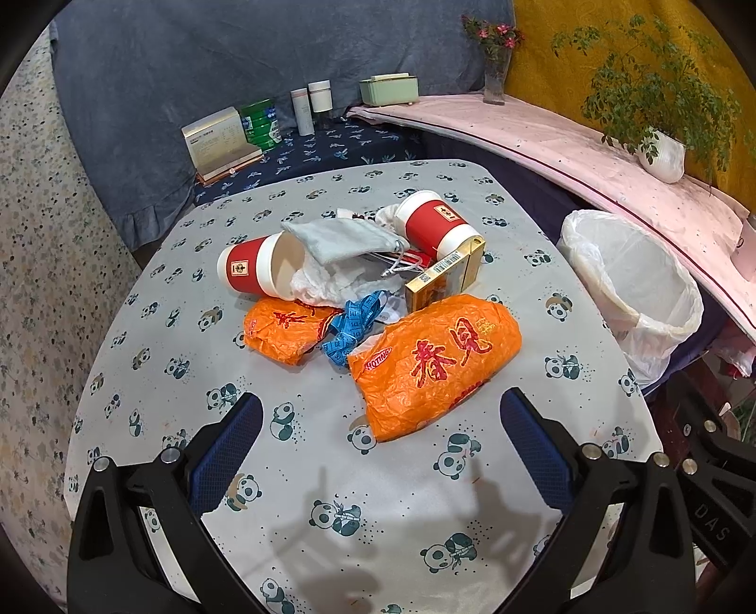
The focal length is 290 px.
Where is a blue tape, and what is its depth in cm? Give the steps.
Pixel: (353, 325)
Edges: (329, 359), (375, 291)
Apparent size = √((375 − 329)² + (359 − 291)²) = 82 px
Actual size ≈ 6.9 cm
Distance = focal length × actual size ÷ apparent size = 290 × 6.9 ÷ 82 = 24.4 cm
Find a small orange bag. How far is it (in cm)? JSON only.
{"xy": [284, 327], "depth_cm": 24.9}
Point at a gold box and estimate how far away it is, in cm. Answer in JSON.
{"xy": [446, 273], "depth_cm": 23.8}
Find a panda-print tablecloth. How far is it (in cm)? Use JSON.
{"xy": [330, 496], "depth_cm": 17.2}
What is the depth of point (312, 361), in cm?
25.2
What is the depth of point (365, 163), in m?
0.791
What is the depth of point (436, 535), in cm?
14.7
